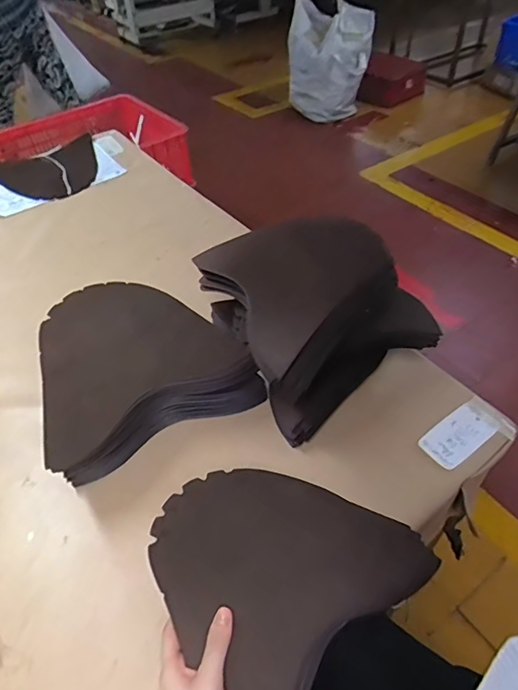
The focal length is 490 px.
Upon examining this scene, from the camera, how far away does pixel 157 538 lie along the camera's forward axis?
0.482m

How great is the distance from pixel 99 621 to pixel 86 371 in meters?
0.248

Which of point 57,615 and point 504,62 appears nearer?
point 57,615

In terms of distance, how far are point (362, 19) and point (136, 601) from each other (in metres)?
2.782

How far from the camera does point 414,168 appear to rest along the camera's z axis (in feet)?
8.770

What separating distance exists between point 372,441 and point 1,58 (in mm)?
2239

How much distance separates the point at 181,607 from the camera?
44.0cm

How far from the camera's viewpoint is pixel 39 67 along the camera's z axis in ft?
7.069

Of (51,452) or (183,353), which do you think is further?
(183,353)

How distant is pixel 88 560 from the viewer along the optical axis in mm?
510

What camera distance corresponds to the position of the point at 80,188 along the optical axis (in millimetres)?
1032

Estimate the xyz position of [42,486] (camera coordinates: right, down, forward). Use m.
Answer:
(-0.256, 0.168, 0.580)

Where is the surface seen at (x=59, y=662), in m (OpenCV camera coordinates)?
(-0.184, 0.294, 0.454)

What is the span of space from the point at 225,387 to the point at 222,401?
0.029 meters

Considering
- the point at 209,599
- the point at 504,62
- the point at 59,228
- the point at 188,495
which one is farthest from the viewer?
the point at 504,62

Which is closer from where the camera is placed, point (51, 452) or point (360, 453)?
point (51, 452)

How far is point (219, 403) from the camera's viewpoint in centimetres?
62.7

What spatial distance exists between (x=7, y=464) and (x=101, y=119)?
1.341 meters

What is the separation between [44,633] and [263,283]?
436 mm

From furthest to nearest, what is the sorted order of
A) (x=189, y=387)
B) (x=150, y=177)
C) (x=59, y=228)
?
(x=150, y=177) > (x=59, y=228) > (x=189, y=387)

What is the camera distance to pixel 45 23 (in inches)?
82.44

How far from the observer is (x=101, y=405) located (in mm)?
541

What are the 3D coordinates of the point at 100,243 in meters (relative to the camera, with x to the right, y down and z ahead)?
(-0.302, -0.193, 0.928)
